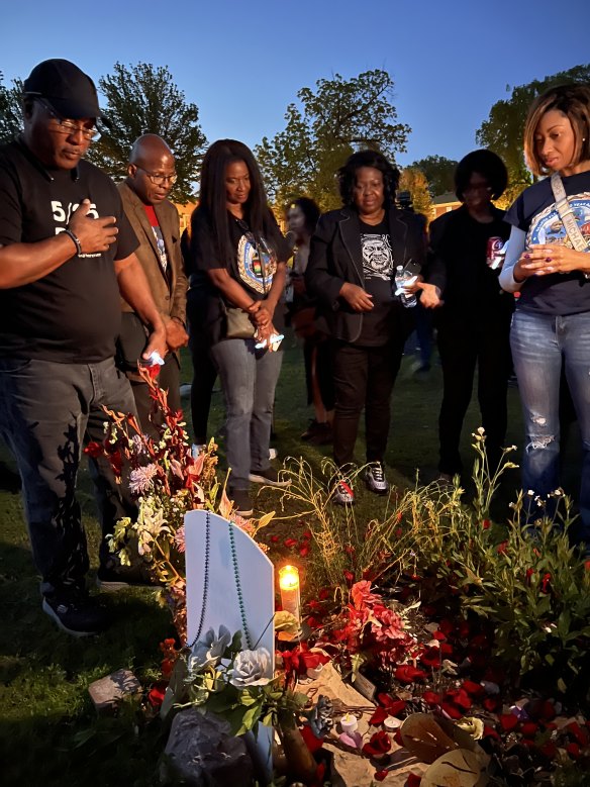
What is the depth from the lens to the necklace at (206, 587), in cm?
161.1
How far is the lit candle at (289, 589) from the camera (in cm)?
207.2
